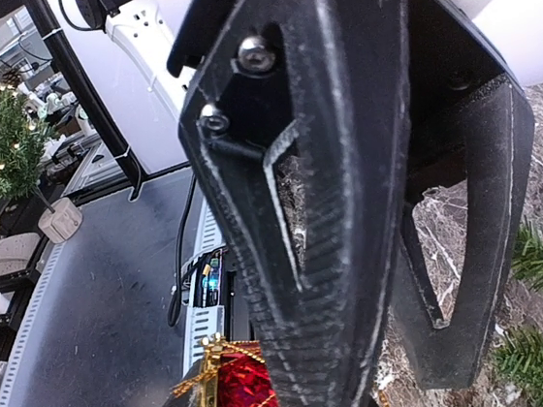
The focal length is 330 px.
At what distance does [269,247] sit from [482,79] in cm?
6.8

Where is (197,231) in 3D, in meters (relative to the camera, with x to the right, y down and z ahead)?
(-0.113, 0.042, 0.498)

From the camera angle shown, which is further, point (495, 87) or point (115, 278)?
point (115, 278)

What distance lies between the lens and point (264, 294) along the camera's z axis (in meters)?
0.062

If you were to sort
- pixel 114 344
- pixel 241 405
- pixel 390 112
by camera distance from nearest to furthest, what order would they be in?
pixel 390 112 < pixel 241 405 < pixel 114 344

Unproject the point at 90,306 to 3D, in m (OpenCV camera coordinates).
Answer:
(-0.279, 0.159, 0.445)

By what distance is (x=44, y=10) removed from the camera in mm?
411

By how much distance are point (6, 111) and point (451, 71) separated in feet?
2.107

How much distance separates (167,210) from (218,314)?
252 mm

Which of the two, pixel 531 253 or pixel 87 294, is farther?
pixel 87 294

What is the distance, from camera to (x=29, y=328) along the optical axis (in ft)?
1.458

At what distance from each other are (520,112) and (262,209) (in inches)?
2.73

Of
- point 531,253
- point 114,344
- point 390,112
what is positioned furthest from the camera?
point 114,344

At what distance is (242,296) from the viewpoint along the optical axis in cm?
39.1

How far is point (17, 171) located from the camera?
47.1 centimetres

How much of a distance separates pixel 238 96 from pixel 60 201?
28.24 inches

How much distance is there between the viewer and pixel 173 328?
0.379 metres

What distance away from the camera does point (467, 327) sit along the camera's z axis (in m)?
0.058

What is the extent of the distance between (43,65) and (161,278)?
0.609 meters

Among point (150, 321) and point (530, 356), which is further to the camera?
point (150, 321)

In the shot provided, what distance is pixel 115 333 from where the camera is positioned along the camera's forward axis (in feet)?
1.292

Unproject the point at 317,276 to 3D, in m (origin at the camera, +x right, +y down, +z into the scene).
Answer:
(0.007, 0.011, 0.051)

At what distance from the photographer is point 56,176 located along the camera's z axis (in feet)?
3.229
